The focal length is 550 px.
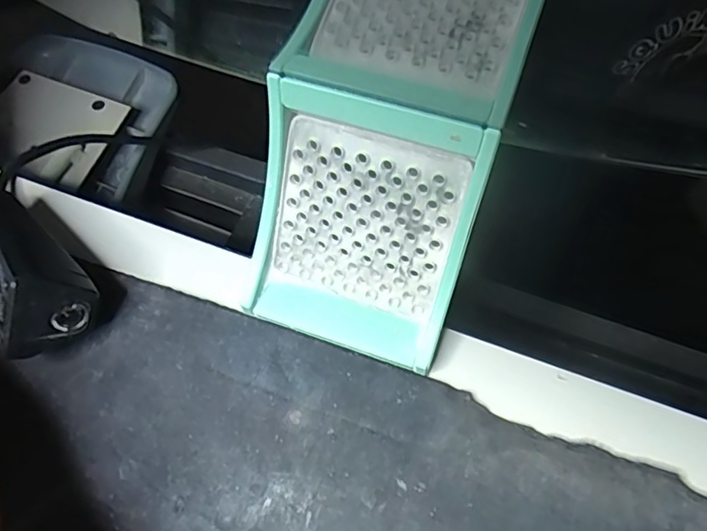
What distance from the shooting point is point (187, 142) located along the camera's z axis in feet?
1.23

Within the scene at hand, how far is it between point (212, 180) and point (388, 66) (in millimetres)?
232

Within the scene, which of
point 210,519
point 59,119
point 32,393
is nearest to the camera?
point 210,519

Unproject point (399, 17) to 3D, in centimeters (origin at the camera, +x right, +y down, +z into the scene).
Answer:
(1.6, -8.4, 18.5)

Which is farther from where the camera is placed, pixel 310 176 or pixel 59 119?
pixel 59 119

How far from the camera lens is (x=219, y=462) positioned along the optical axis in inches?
7.52

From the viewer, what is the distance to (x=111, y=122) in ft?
1.14

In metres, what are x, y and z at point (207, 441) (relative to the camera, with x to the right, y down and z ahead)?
(-0.052, 0.062, 0.194)

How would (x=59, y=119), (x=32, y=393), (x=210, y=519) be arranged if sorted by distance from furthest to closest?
(x=59, y=119) > (x=32, y=393) > (x=210, y=519)

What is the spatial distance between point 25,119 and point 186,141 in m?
0.10

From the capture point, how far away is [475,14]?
0.18 m

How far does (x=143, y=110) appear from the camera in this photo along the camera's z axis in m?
0.38

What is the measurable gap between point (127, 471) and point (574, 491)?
15.3cm

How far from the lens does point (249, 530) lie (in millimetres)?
182

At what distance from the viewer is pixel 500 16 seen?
0.595ft

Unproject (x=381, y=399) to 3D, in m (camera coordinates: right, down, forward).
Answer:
(0.010, 0.048, 0.198)

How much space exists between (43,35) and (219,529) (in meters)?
0.38

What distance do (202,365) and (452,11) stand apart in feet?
0.51

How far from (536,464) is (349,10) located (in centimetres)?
16.8

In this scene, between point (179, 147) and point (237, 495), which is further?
point (179, 147)

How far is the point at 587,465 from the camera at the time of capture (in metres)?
0.18

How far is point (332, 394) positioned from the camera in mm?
199

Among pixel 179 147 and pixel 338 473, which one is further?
pixel 179 147
